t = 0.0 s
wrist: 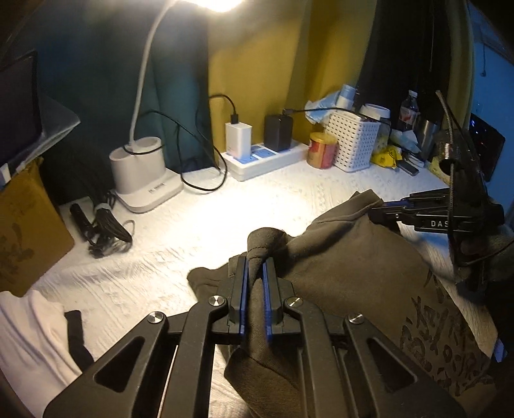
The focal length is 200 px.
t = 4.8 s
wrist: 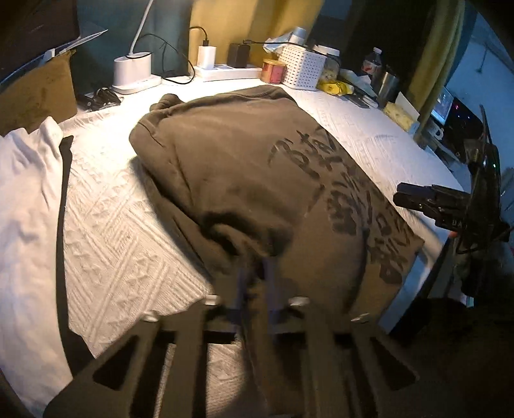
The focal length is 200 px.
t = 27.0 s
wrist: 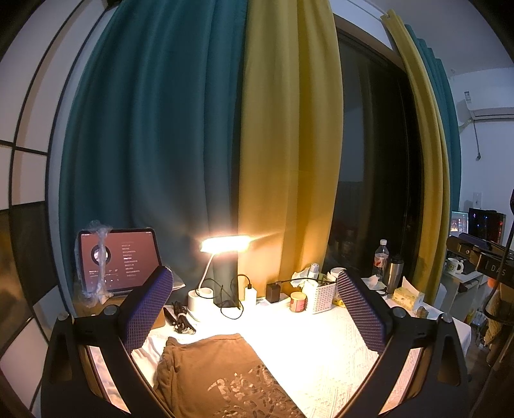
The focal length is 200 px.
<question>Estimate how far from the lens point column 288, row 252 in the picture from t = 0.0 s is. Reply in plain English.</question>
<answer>The camera is 14.3 cm from point column 288, row 252 in the picture from t = 0.0 s.</answer>
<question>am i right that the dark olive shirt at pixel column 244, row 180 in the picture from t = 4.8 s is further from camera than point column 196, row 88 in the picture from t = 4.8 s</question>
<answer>No</answer>
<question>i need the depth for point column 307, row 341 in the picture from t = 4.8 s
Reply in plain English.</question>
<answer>About 5.3 cm.</answer>
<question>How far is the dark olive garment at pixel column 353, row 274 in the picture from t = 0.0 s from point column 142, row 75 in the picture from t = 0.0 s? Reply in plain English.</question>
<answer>The distance is about 32.2 cm.</answer>
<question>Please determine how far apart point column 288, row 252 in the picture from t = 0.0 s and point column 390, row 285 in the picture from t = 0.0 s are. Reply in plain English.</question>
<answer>Just about 10.0 cm.</answer>
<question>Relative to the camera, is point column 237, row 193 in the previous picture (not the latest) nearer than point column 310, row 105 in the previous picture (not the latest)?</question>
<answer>Yes</answer>
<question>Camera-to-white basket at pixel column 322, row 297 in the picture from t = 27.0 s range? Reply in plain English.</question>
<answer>It's roughly 62.6 cm from the lens.</answer>
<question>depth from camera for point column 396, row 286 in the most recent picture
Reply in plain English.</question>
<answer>Depth: 66.3 cm.</answer>
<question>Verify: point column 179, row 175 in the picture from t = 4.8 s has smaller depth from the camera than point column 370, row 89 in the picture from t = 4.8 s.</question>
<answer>Yes</answer>
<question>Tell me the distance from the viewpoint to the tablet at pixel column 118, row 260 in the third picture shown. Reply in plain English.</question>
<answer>That's 42.4 cm.</answer>
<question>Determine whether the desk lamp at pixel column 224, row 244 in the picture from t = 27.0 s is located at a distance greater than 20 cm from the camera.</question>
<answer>Yes</answer>
